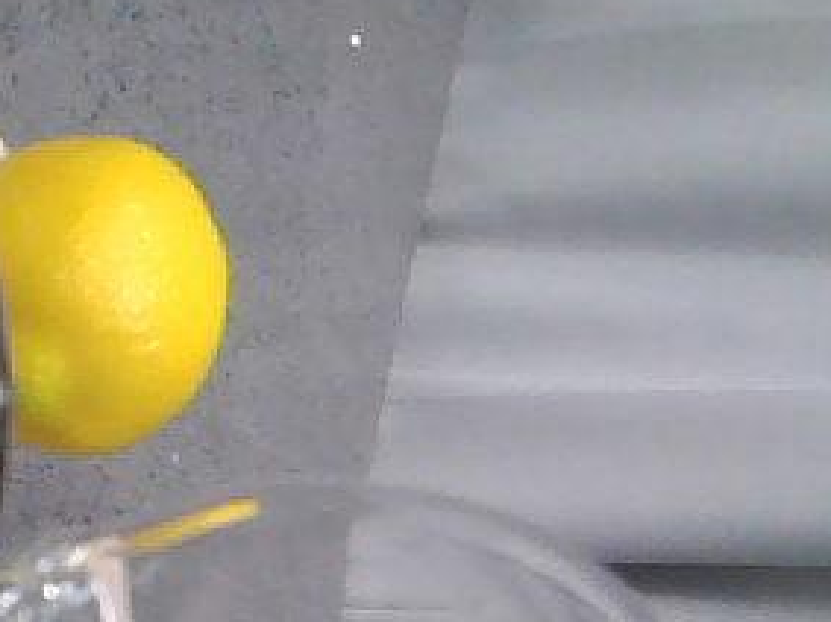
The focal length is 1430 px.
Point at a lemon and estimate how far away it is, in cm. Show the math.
Position in the image: (104, 242)
Opposite edges: (75, 140), (140, 438)
Apparent span = √((140 − 75)² + (438 − 140)²) = 305 px
Actual span ≈ 6.7 cm
Distance = focal length × actual span / apparent span = 1430 × 6.7 / 305 = 31.4 cm
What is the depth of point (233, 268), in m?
0.537
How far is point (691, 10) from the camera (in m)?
0.769
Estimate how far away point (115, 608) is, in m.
0.107
